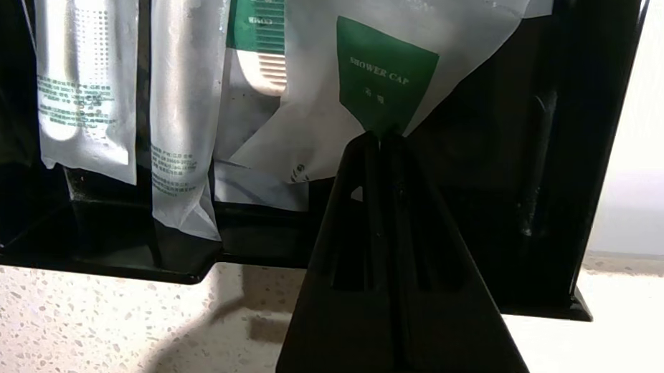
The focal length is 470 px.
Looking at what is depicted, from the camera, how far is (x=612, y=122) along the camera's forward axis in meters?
0.125

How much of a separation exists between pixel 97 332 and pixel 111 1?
0.563 feet

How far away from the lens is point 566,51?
147 millimetres

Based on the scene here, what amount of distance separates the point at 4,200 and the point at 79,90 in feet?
0.165

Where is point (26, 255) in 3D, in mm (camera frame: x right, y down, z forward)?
(-110, 25, 170)

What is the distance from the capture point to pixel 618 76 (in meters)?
0.121

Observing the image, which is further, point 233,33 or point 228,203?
point 228,203

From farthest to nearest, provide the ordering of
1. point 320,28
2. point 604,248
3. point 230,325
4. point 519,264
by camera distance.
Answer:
point 230,325 > point 604,248 > point 519,264 > point 320,28

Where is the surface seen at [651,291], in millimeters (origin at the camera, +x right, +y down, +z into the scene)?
(135, 45, 194)

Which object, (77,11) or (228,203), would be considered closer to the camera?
(77,11)

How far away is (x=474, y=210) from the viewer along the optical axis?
177mm

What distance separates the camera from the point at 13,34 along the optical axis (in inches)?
6.66

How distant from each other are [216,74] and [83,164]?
2.78 inches

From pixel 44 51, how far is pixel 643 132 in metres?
0.223

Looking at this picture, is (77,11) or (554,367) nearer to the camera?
(77,11)

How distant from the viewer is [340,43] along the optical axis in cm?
13.8

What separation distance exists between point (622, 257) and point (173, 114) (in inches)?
7.44

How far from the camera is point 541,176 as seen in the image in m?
0.166

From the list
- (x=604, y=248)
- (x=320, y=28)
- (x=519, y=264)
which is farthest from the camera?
(x=604, y=248)

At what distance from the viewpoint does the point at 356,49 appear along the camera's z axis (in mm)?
137

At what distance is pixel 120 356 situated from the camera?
0.821 ft

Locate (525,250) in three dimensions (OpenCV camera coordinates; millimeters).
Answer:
(71, 23, 169)

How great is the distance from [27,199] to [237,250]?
86mm
